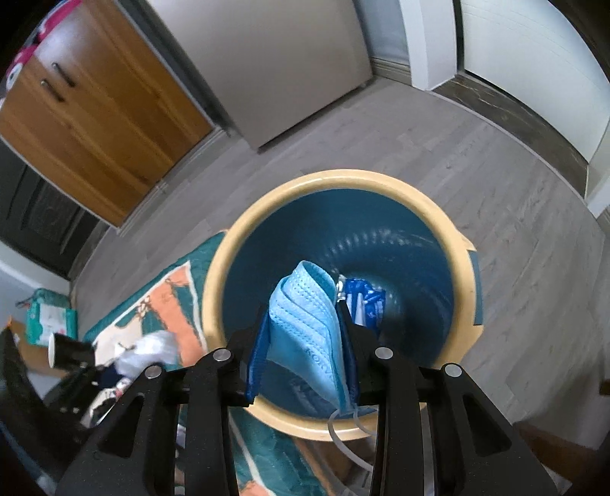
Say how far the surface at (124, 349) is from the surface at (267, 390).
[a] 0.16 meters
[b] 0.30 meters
b

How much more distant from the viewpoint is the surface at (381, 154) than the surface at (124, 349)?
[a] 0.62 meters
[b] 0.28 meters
b

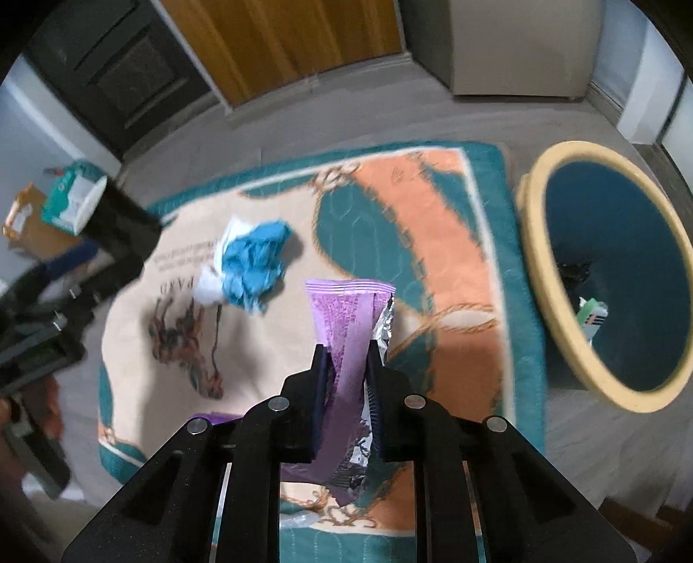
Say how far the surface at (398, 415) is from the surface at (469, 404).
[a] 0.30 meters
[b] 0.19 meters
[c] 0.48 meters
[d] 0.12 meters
d

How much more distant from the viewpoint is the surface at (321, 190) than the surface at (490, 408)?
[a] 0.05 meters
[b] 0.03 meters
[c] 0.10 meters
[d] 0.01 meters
c

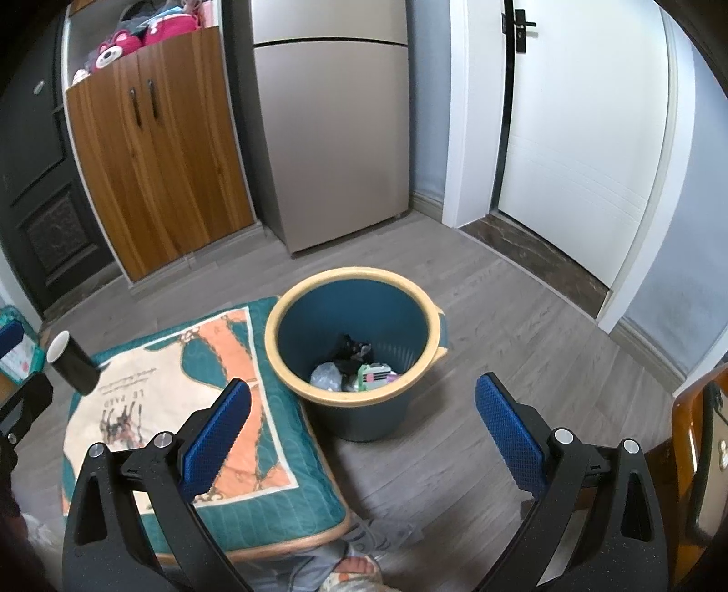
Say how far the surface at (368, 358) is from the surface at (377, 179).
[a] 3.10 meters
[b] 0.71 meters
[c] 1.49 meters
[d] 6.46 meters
b

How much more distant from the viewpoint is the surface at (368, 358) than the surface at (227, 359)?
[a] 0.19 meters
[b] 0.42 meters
a

